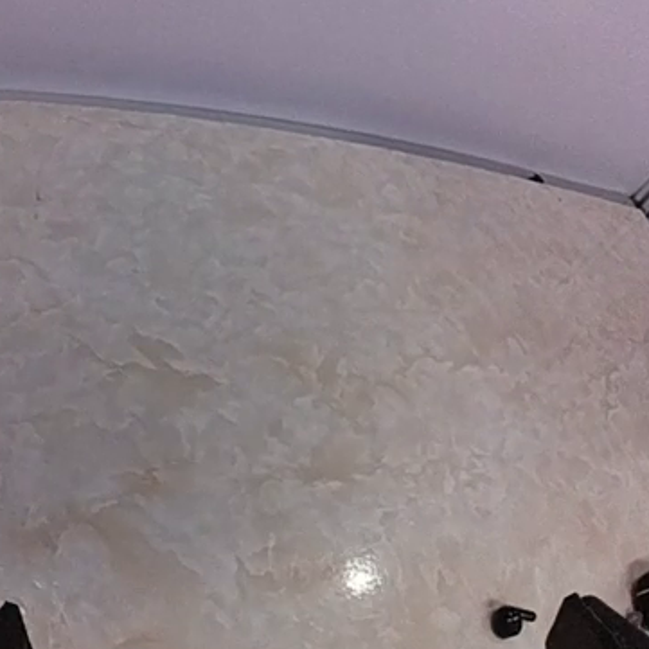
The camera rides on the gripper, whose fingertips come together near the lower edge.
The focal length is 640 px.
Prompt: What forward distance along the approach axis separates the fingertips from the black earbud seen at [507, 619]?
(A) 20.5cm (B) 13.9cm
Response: B

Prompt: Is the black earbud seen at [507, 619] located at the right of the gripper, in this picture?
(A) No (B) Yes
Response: B

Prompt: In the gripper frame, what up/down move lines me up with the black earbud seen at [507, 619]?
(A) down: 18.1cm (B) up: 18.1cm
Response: A

